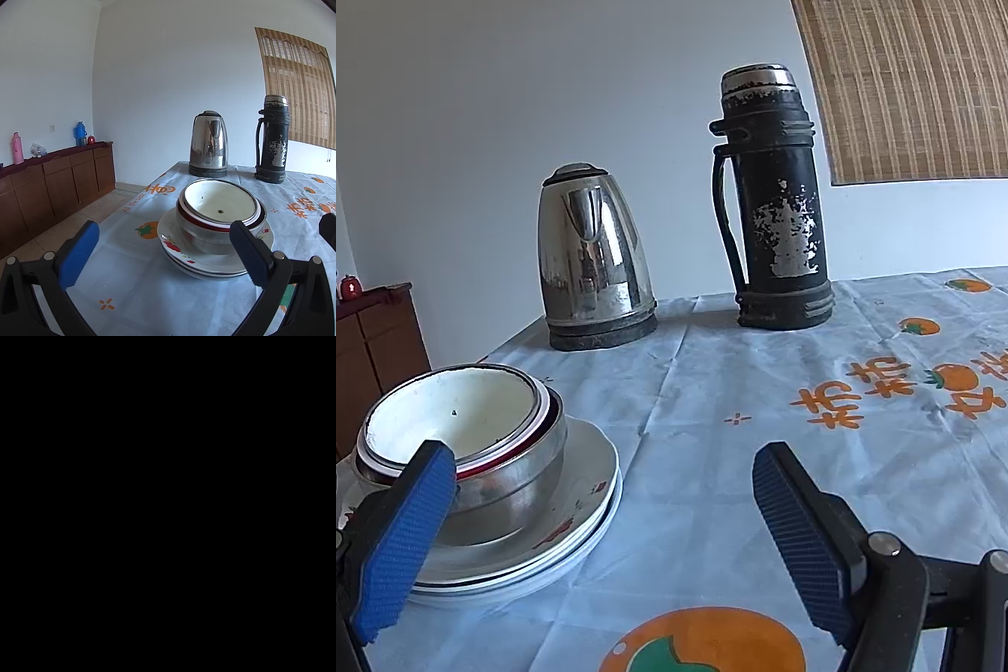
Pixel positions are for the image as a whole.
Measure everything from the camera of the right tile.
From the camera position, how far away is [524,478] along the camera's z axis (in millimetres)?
213

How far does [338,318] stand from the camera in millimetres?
1723

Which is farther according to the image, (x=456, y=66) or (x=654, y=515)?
(x=456, y=66)

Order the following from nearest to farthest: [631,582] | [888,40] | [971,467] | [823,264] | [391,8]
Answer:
[631,582]
[971,467]
[823,264]
[888,40]
[391,8]

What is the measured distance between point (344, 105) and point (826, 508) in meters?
3.010

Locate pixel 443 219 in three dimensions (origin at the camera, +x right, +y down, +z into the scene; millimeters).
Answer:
(-1143, -593, 2068)

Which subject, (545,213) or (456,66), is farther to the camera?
(456,66)

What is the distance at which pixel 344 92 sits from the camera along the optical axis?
191.4cm

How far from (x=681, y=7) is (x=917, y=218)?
1.294m

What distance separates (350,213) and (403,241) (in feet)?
1.581

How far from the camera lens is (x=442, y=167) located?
196.8cm

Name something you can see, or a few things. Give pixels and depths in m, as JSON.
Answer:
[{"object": "tablecloth", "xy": [860, 407], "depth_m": 0.358}]

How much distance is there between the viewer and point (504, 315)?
85.65 inches

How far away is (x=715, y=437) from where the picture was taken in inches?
13.94

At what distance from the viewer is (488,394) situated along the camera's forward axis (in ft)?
0.930

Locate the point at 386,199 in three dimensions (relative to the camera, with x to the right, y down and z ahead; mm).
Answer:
(-1535, -751, 2091)

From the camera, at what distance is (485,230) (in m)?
2.041

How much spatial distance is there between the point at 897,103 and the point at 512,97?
1685 millimetres
